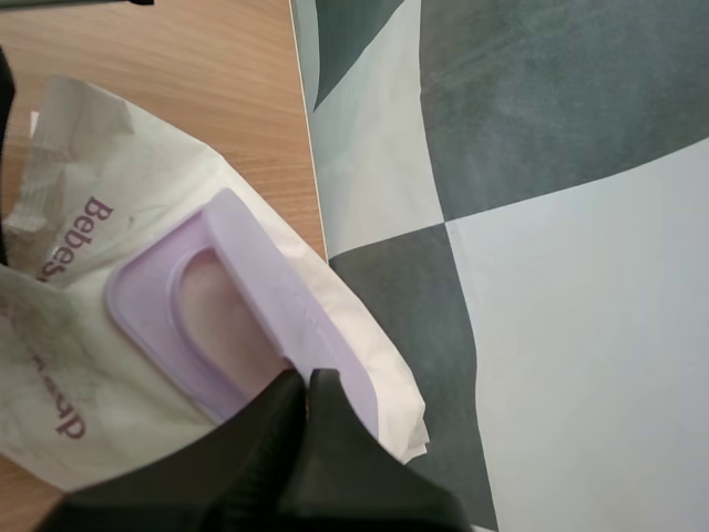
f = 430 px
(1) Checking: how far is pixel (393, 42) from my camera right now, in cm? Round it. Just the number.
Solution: 25
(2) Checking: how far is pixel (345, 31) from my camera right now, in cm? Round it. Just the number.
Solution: 28
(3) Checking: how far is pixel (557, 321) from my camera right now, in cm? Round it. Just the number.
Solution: 18
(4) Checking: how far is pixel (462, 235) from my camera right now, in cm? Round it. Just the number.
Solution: 21
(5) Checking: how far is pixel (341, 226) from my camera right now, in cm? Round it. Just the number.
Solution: 26
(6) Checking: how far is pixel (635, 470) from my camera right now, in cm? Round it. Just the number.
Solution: 16
